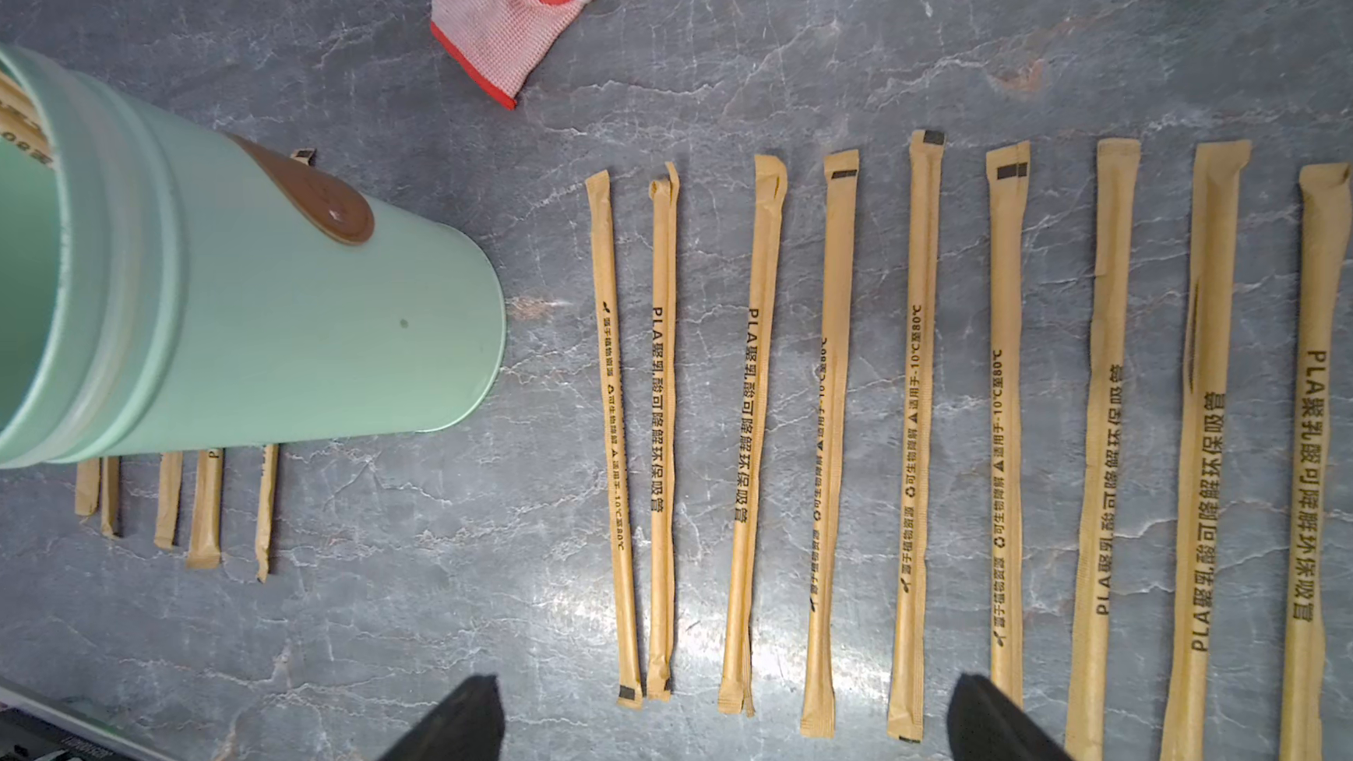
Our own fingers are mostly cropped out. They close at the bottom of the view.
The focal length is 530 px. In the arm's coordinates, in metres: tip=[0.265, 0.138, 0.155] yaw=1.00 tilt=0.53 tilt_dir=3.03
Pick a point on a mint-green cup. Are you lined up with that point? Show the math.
Mint-green cup: pixel (173, 316)
Spot straight below the gripper: (801, 538)
Gap right in the picture ≈ -0.154 m
Gap up in the picture ≈ 0.073 m
Picture right, in the arm's axes = (cos(yaw), sin(yaw)) = (cos(1.00), sin(1.00)) = (0.540, 0.841)
Picture up, in the arm's axes = (-sin(yaw), cos(yaw)) = (-0.841, 0.540)
Move = gap right × picture right + gap up × picture up = -0.154 × (0.540, 0.841) + 0.073 × (-0.841, 0.540) = (-0.145, -0.090) m
Goal = tip + move = (0.265, 0.138) + (-0.145, -0.090) = (0.120, 0.048) m
Distance to move = √((-0.145)² + (-0.090)²) = 0.171 m
Lined up (within 0.02 m)? 0.171 ≥ 0.02, so no
